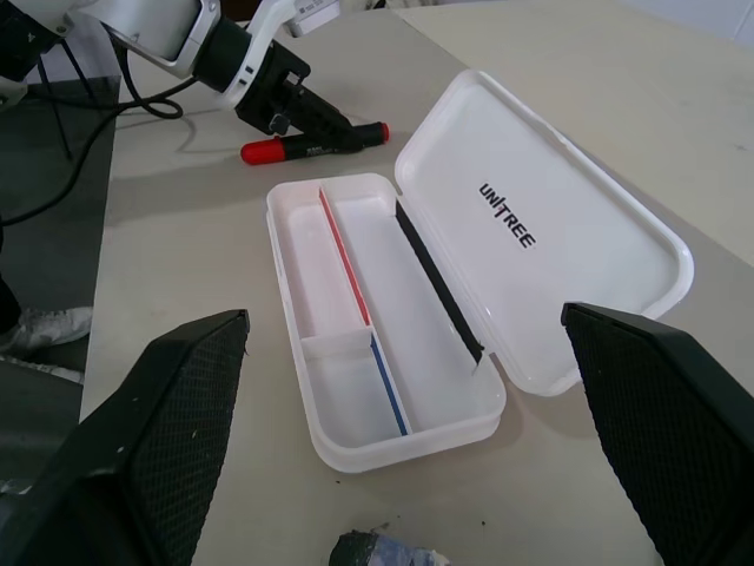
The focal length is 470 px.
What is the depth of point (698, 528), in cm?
6.1
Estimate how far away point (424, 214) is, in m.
0.285
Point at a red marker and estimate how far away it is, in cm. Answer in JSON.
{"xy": [289, 147], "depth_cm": 36.7}
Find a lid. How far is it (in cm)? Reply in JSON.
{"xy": [533, 230], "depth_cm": 22.0}
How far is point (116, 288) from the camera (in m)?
0.274
